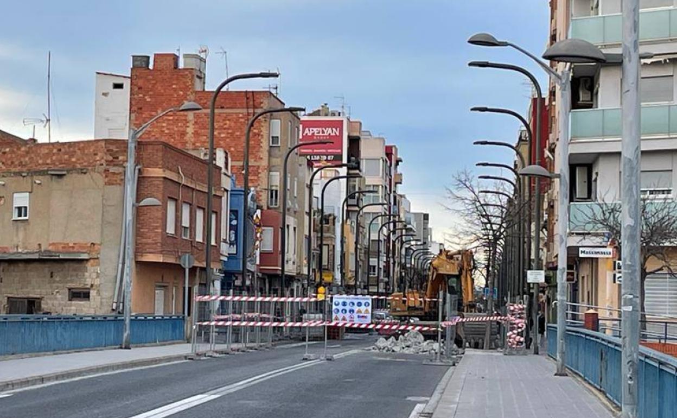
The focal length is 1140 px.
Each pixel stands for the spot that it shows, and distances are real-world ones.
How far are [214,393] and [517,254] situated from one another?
1324 inches

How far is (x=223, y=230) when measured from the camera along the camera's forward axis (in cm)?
5216

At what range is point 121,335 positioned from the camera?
101 feet

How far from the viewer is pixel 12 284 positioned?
41406 millimetres

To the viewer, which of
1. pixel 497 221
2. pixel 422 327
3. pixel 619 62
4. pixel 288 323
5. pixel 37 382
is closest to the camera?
pixel 619 62

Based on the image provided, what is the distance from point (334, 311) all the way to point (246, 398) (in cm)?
1631

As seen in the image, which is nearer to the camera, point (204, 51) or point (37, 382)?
point (37, 382)

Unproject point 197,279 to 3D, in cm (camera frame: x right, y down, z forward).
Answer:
(-591, 294, 4775)

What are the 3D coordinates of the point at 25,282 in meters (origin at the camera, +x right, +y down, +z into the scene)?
(-11.28, 2.63, 41.16)

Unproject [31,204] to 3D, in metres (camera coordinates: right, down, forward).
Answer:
(-11.11, -0.17, 41.38)

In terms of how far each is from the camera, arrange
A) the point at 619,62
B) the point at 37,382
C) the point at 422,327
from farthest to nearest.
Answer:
1. the point at 422,327
2. the point at 37,382
3. the point at 619,62

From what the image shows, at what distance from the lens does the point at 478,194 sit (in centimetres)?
5828

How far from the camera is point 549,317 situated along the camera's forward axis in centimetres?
5797

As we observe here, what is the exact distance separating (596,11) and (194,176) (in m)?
16.7

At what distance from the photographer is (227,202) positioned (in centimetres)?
5347

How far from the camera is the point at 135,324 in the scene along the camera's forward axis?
32.4 meters

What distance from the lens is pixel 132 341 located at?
32000mm

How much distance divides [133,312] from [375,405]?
80.7 feet

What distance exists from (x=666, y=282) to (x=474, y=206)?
20300mm

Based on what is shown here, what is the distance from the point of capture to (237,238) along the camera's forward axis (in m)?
56.5

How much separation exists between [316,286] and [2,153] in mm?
31700

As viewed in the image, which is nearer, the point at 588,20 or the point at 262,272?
the point at 588,20

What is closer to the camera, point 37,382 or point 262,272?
point 37,382
